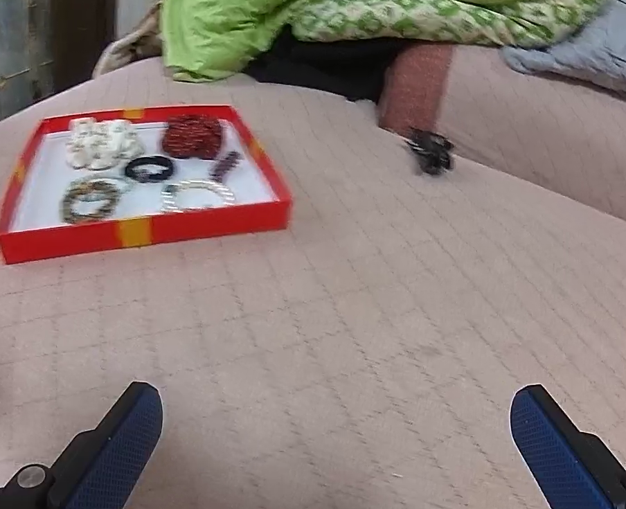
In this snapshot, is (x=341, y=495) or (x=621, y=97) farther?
(x=621, y=97)

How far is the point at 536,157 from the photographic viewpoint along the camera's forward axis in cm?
60.4

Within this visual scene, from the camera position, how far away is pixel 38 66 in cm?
85.9

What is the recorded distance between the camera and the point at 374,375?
0.27 meters

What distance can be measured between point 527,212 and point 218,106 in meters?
0.43

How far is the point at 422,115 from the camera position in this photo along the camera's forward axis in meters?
0.65

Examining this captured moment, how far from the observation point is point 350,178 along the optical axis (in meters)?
0.49

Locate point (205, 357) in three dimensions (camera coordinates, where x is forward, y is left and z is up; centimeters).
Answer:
(26.0, 6.9, -6.5)

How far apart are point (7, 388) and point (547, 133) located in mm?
729

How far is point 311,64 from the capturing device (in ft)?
2.33

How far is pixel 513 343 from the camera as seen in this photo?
0.31 m

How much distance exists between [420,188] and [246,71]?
16.75 inches

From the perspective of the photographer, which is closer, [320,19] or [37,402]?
[37,402]

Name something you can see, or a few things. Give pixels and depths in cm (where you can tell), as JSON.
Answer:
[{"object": "silver bangle", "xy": [199, 194]}, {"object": "red bead bracelet", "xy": [192, 136]}, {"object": "black bangle", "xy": [148, 167]}, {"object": "dark beaded bracelet", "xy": [91, 199]}, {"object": "red box", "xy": [136, 233], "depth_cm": 32.5}, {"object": "small dark hair clip", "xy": [226, 165], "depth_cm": 44.4}]

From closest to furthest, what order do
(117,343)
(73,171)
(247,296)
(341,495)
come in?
1. (341,495)
2. (117,343)
3. (247,296)
4. (73,171)

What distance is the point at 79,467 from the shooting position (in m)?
0.07

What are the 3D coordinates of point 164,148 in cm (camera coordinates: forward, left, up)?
(45.1, 16.8, 11.9)

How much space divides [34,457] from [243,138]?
41.5 cm
